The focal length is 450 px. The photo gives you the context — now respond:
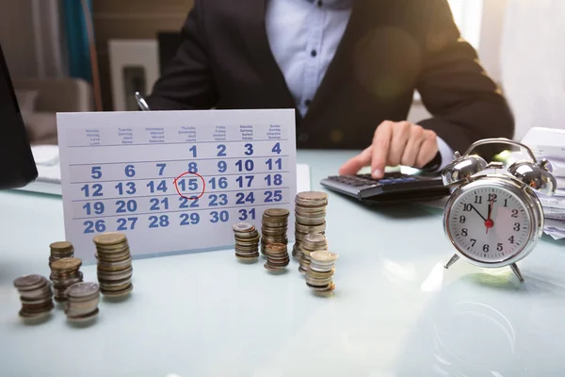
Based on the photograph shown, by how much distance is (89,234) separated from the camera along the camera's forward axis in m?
0.54

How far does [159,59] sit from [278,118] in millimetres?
3426

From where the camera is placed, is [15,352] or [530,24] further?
[530,24]

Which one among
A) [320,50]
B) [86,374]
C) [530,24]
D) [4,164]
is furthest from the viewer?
[320,50]

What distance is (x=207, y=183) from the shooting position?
1.89ft

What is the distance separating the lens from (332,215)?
722mm

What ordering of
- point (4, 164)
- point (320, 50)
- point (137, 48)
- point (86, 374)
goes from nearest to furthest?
point (86, 374)
point (4, 164)
point (320, 50)
point (137, 48)

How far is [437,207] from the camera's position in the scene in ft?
2.49

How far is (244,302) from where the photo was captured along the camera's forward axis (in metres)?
0.44

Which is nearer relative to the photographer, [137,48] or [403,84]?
[403,84]

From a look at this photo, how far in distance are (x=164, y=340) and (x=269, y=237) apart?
21cm

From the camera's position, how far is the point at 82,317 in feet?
1.31

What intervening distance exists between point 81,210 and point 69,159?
6 cm

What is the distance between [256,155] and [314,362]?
31 centimetres

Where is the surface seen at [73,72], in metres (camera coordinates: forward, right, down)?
(4.11, -1.92, -1.07)

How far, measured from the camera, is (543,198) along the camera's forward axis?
633 mm

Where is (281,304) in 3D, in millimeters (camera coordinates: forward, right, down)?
(435, -1, 113)

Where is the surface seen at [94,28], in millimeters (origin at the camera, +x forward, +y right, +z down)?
(3957, -1667, -1416)

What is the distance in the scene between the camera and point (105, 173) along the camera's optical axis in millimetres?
538

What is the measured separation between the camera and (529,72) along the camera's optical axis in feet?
3.57

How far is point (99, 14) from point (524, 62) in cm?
382

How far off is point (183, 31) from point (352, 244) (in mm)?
1392

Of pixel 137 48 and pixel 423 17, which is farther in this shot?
pixel 137 48
